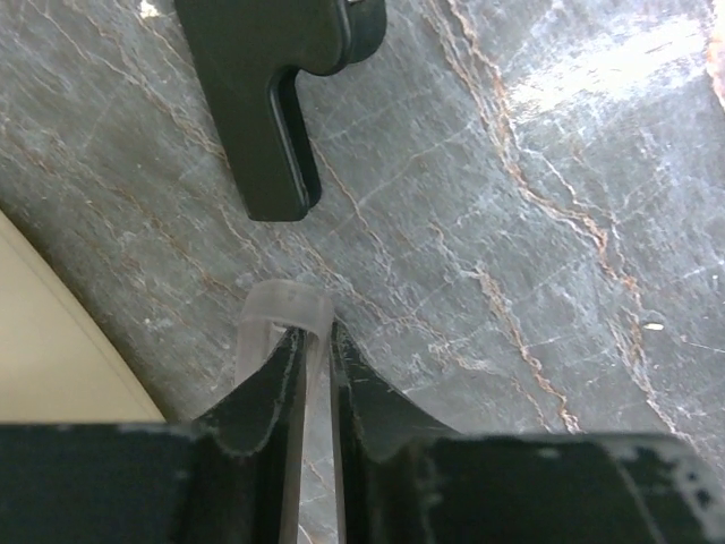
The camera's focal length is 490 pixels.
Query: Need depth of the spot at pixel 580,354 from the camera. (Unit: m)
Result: 0.144m
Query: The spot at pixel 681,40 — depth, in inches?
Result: 4.0in
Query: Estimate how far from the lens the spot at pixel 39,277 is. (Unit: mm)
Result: 136mm
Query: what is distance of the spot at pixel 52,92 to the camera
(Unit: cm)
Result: 12.2cm
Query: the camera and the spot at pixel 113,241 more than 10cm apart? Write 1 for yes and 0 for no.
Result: 1
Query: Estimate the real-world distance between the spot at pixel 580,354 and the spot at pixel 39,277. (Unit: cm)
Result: 15.8cm
